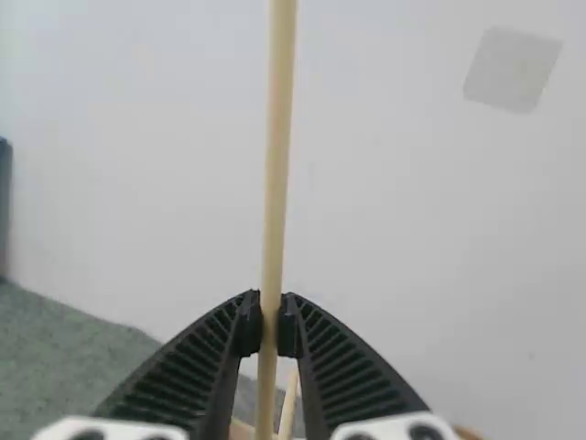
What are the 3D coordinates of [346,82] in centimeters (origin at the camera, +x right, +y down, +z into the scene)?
(3.8, -11.8, 35.5)

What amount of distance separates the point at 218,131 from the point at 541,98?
0.915 feet

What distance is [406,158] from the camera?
357 millimetres

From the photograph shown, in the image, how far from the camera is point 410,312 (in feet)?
1.286

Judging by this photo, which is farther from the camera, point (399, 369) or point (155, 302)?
point (155, 302)

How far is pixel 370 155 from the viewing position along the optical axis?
36.5cm

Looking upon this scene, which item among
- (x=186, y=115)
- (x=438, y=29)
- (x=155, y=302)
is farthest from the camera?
(x=155, y=302)

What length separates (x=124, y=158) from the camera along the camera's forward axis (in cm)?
44.6

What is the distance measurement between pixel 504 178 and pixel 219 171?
26.1cm

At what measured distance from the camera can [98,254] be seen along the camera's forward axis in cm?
48.8

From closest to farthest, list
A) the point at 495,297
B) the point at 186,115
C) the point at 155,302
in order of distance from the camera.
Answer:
the point at 495,297 < the point at 186,115 < the point at 155,302

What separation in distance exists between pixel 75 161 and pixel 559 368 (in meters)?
0.529

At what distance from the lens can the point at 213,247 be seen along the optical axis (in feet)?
1.443

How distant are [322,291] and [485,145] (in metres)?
0.200

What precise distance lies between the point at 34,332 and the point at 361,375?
18.96 inches

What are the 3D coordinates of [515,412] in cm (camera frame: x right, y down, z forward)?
(19.9, 17.9, 38.6)

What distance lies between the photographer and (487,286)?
0.364m

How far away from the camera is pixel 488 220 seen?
350 millimetres

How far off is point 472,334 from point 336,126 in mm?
226

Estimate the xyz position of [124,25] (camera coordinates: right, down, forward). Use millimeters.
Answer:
(-174, -192, 407)

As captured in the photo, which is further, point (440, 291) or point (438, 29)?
point (440, 291)

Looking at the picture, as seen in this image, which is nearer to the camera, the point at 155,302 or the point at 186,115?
the point at 186,115

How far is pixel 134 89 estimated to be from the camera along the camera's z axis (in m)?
0.422
